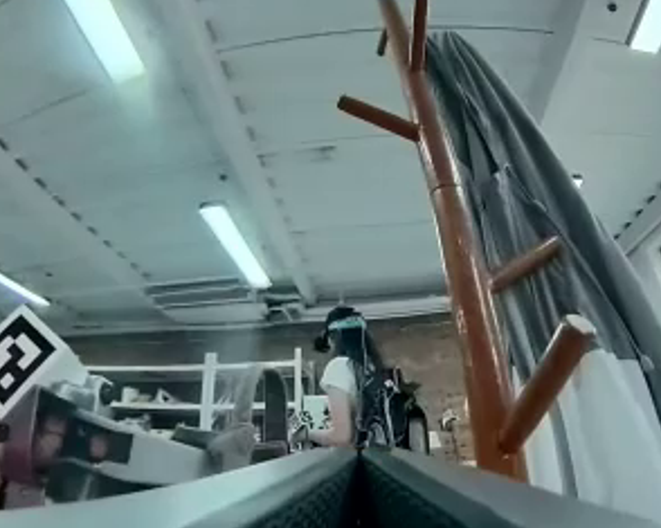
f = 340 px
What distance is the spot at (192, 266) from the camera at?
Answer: 358cm
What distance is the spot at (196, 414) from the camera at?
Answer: 331cm
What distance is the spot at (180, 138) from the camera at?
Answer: 218cm
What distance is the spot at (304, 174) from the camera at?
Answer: 254cm
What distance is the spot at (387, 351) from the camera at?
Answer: 392cm
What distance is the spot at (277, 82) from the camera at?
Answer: 188cm
